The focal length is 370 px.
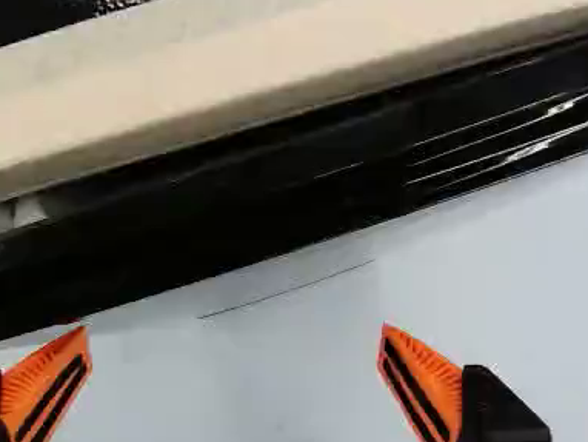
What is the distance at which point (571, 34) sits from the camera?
7.01 inches

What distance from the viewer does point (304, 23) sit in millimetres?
148

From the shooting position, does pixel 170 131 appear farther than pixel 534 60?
No

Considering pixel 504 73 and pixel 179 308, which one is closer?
pixel 504 73

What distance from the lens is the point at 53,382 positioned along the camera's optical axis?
126 mm

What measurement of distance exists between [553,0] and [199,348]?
85.1cm

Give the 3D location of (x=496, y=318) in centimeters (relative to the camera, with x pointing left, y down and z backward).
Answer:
(-47.4, 23.6, -94.5)

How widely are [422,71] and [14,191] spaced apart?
178 millimetres

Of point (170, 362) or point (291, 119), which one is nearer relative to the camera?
point (291, 119)

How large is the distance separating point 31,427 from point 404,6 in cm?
20.5

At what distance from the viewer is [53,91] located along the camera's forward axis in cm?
13.3

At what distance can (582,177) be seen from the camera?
105.5 centimetres

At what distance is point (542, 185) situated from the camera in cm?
103.8

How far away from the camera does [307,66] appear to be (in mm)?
144

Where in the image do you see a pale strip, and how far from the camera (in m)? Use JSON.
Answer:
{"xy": [263, 46], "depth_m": 0.144}

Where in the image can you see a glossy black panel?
(263,219)

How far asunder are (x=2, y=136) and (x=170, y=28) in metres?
0.08

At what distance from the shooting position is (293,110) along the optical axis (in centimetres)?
15.6

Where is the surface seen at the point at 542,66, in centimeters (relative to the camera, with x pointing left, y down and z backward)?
(-10.6, -6.6, -18.5)
